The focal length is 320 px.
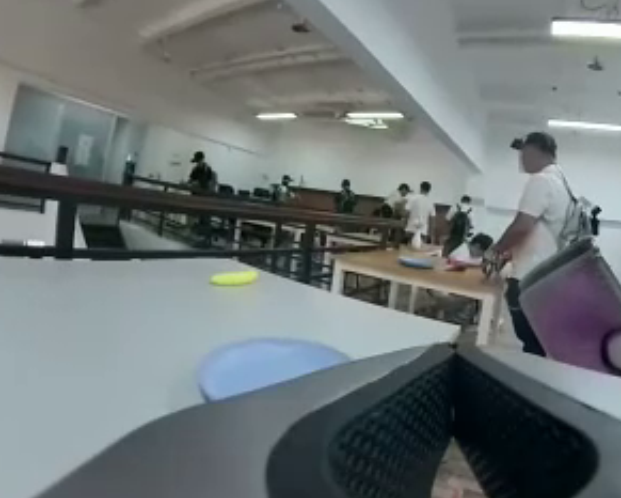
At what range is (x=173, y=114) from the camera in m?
6.408

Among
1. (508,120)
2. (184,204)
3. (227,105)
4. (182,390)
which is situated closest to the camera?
(182,390)

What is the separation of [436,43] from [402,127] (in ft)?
9.136

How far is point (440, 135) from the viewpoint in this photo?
3.659 meters

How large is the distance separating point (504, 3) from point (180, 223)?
5.874 metres

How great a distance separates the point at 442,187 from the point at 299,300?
5.173 meters

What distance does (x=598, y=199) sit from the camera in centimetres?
400.8

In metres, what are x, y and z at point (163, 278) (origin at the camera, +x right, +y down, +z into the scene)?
(-0.451, 0.097, 1.056)

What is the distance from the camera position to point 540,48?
9.243 ft

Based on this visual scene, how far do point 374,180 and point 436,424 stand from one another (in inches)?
240.80

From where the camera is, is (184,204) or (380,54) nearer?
(184,204)

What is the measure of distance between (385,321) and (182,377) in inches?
21.39

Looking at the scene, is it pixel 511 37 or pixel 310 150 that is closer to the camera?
pixel 511 37

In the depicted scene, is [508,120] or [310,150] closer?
[508,120]

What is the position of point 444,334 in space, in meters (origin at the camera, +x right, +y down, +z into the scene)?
(0.341, 0.241, 0.818)

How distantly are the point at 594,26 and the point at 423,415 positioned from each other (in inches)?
123.07

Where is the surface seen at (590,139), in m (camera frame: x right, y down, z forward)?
(4.812, -1.843, 3.992)

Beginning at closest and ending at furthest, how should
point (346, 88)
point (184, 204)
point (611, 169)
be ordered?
point (184, 204), point (611, 169), point (346, 88)

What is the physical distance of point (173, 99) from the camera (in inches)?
250.47

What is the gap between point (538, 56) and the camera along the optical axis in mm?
2998

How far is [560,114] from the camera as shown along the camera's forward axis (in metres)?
4.101

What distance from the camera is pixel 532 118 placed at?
4.520 m

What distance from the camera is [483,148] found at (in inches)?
204.05
